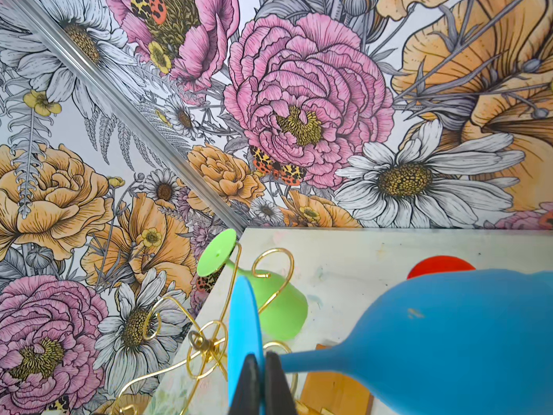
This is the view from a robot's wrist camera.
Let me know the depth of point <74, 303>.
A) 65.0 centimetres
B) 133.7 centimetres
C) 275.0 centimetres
A
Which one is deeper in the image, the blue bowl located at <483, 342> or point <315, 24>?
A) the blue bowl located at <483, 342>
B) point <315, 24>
B
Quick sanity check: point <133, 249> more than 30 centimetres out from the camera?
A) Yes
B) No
A
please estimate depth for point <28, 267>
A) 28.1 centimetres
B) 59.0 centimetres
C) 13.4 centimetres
B
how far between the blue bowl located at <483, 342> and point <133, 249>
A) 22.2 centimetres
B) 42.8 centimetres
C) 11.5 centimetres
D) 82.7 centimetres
D
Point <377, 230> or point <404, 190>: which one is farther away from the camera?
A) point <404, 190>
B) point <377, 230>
B
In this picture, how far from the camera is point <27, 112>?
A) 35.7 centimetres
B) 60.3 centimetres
B
